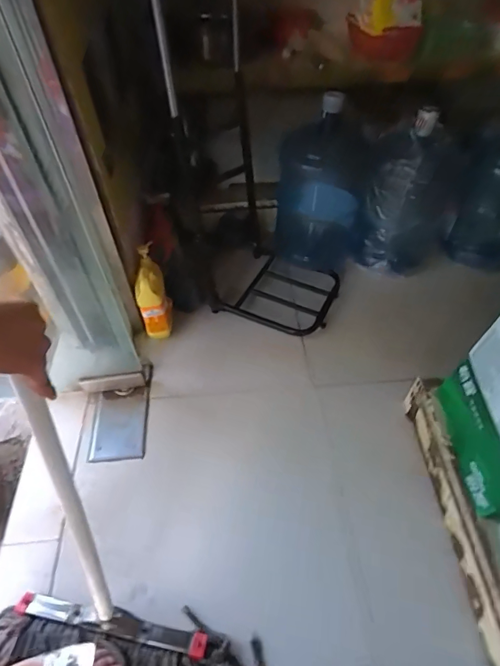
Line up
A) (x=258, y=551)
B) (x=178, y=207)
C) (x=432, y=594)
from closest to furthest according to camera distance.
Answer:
(x=432, y=594) < (x=258, y=551) < (x=178, y=207)

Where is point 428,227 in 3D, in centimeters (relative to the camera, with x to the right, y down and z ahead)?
(52.0, -30.9, 119.6)

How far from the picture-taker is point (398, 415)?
1048 millimetres

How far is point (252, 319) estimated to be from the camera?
1.250m

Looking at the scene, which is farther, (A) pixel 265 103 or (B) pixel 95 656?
(A) pixel 265 103

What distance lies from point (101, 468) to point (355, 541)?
63.2 centimetres

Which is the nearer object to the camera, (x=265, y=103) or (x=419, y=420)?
(x=419, y=420)

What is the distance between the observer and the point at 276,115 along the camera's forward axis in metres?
1.229

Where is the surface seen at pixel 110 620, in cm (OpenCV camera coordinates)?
(-25.1, 51.8, 73.7)

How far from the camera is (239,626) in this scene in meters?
0.843

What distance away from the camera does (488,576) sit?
2.409ft

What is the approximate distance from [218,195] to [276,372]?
0.658 m

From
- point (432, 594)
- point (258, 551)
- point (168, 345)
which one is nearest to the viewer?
point (432, 594)

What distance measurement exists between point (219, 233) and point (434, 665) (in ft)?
4.136

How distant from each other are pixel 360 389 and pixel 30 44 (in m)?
1.004

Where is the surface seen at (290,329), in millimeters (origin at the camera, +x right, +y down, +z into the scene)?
(118, -12, 1209)

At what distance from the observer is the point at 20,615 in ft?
2.529

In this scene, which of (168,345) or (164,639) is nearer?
(164,639)

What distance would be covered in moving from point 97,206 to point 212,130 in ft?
1.540

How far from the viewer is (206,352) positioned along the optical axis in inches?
47.85

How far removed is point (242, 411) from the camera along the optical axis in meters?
1.129

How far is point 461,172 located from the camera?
4.025ft

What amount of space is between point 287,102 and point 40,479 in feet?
4.213
